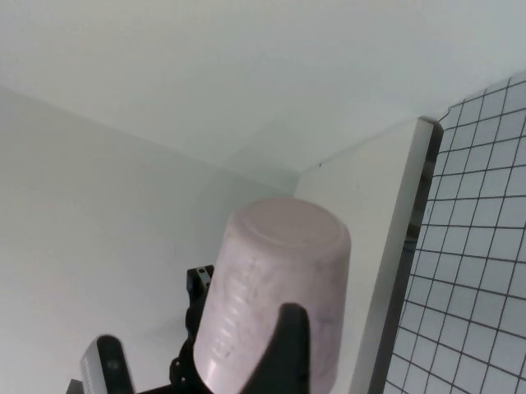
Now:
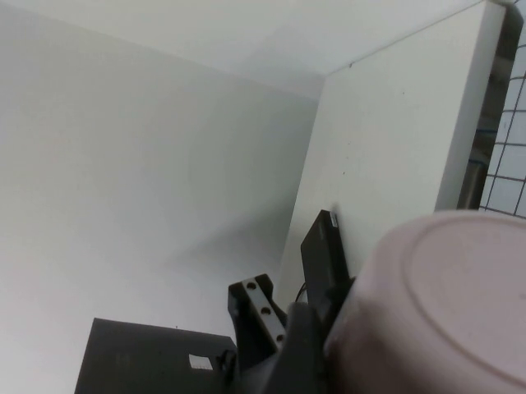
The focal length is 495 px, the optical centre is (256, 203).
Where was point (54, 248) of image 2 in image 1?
[40, 312]
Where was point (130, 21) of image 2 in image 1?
[136, 117]
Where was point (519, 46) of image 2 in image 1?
[440, 152]
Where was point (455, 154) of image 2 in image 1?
[394, 235]
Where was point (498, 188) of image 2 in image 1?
[422, 259]
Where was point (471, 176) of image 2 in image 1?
[406, 253]
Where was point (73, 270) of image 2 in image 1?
[54, 335]
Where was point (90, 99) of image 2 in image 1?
[92, 179]
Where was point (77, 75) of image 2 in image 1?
[83, 158]
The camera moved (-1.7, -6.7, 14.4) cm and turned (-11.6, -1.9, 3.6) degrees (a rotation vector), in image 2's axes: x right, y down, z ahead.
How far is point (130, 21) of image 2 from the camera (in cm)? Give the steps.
In image 1: (136, 117)
Lens distortion: small
With the camera's turn undone = (136, 117) rotated by (11.6, 1.9, -3.6) degrees = (138, 17)
Disparity in x = 138 - 130 = 8 px, too small to triangulate
Depth ≈ 119.4 cm
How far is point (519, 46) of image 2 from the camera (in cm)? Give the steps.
In image 1: (440, 152)
Lens distortion: small
With the camera's turn undone = (440, 152) rotated by (11.6, 1.9, -3.6) degrees = (461, 33)
Disparity in x = 461 - 519 = -58 px
Pixels from centre = 461 - 256 = 205 px
Depth = (focal length · move right - pixels from centre · move ahead) / disparity = (495 · (-1.7) - 205 · 14.4) / (-58) = (-841.5 - 2952) / (-58) = -3793.5 / (-58) = 65.4 cm
